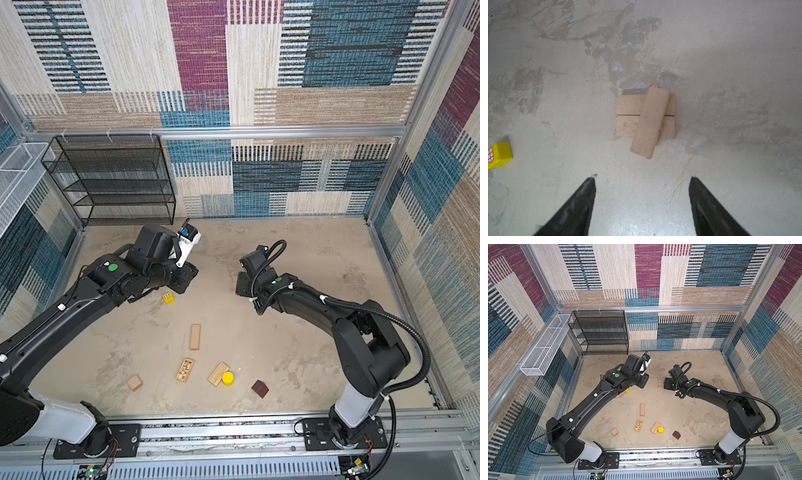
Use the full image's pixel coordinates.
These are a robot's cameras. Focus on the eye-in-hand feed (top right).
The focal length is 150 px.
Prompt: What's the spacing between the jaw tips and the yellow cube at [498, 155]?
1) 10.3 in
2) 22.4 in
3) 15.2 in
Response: 1

